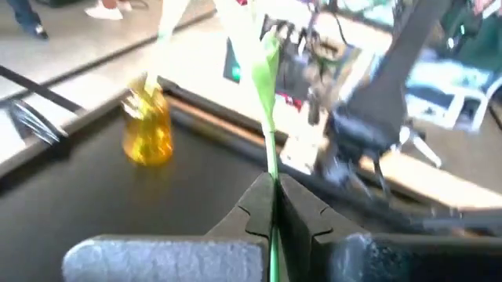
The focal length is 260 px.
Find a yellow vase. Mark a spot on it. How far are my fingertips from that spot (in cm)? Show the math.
Where the fingertips would meet: pixel (276, 187), depth ≈ 11.0 cm
Yellow vase: pixel (149, 124), depth ≈ 32.3 cm
Ahead = object depth - fingertip depth = 32.3 - 11.0 = 21.3 cm
Right of the fingertips ≈ -14.2 cm
Down from the fingertips ≈ -4.2 cm
Total distance = √(ahead² + right² + down²) = √(21.3² + (-14.2)² + (-4.2)²) = 25.9 cm
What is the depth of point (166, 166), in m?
0.369
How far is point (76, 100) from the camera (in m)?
1.703
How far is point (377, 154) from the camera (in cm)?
33.1
